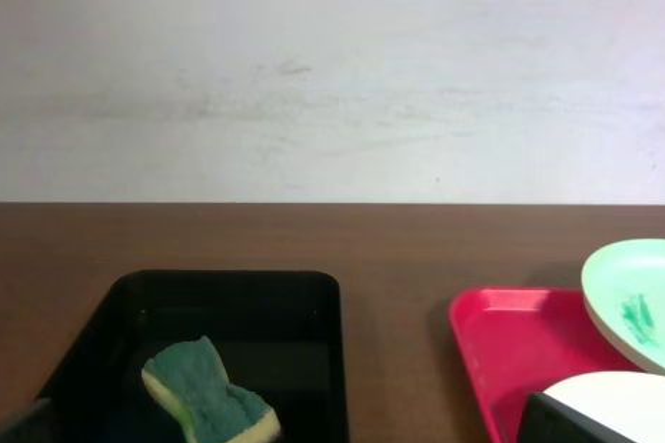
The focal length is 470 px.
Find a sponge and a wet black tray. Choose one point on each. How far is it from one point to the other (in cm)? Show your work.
Sponge: pixel (225, 416), depth ≈ 27.5 cm
Wet black tray: pixel (266, 313), depth ≈ 40.3 cm
Gap in the image plane ≈ 4.9 cm
Depth gap = 40.3 − 27.5 = 12.8 cm
Total distance = √(gap in the image plane² + depth gap²) = √(4.9² + 12.8²) = 13.7 cm
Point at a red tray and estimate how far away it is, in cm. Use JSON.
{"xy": [532, 343], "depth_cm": 36.7}
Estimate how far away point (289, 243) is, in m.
0.53
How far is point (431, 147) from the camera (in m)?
0.58
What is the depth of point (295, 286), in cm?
39.1
